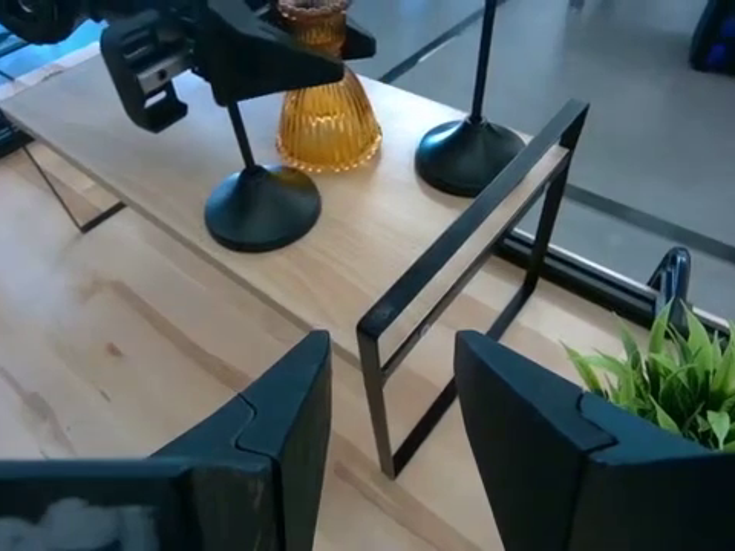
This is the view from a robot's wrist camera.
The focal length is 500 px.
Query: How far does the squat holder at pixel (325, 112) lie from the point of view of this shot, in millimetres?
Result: 296 mm
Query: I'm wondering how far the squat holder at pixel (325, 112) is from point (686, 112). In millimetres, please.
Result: 2174 mm
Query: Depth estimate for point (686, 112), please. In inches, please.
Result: 77.4 in
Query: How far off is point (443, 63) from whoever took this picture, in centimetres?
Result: 234.6 cm
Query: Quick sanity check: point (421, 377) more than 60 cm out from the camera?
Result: nope
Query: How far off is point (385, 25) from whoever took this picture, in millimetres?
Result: 2651 mm
